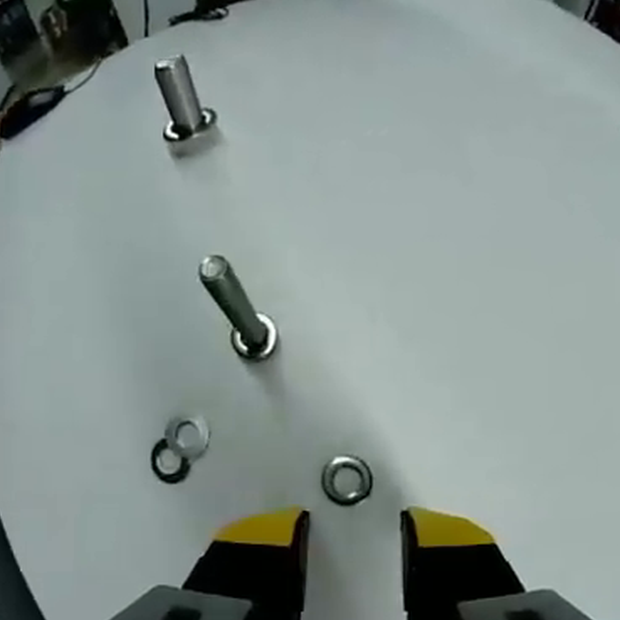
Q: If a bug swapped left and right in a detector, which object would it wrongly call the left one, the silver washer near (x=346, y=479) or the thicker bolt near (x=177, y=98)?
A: the silver washer
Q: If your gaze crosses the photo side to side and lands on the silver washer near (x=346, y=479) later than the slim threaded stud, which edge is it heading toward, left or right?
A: right
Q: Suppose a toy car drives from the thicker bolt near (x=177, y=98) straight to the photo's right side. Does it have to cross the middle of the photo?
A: yes
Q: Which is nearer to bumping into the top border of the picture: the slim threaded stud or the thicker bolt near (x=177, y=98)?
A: the thicker bolt
